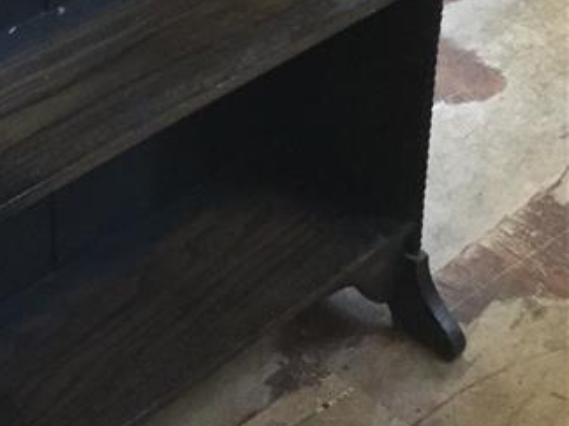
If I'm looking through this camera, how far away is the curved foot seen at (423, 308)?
Around 2.23 metres.
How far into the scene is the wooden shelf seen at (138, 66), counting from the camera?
Roughly 1.97 metres.
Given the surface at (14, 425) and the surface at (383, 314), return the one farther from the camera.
That would be the surface at (383, 314).
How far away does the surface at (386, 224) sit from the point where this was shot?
It's 2.21 metres away.
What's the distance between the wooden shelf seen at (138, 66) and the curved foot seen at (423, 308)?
approx 0.46 metres
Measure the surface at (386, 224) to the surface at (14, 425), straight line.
Around 0.44 metres.
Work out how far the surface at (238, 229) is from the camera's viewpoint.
Somewhere near 2.22 metres.
